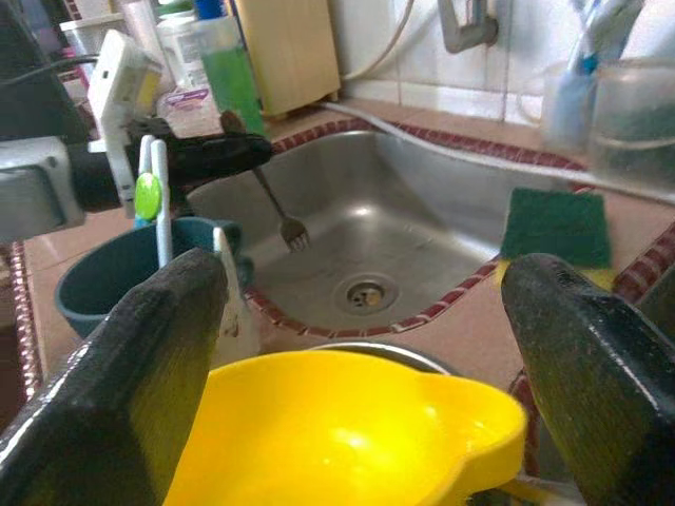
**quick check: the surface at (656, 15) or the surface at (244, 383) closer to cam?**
the surface at (244, 383)

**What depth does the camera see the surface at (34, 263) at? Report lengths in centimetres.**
44.7 cm

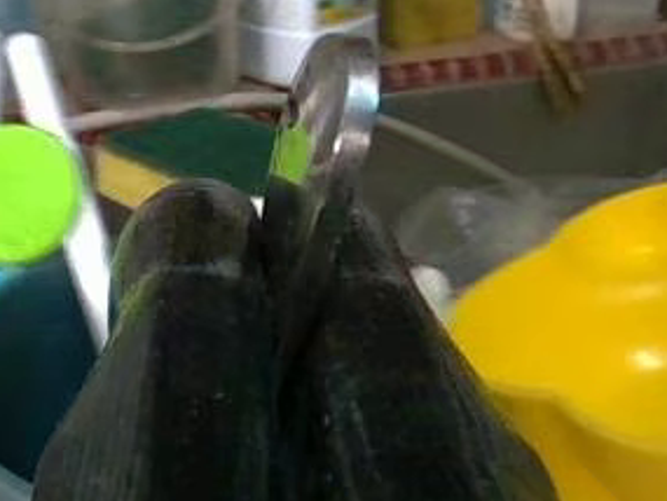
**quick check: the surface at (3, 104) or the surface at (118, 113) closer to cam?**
the surface at (3, 104)

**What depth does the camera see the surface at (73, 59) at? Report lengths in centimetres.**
49.9 cm

